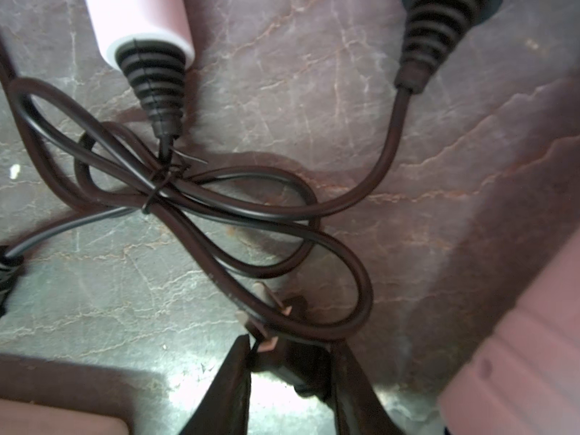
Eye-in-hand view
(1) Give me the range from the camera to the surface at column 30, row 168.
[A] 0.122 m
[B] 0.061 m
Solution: A
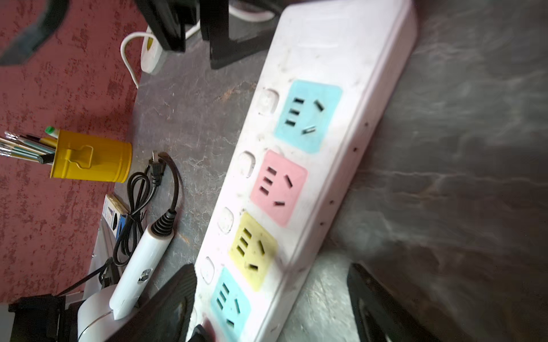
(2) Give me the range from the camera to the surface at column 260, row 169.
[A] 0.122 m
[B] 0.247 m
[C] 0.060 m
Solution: A
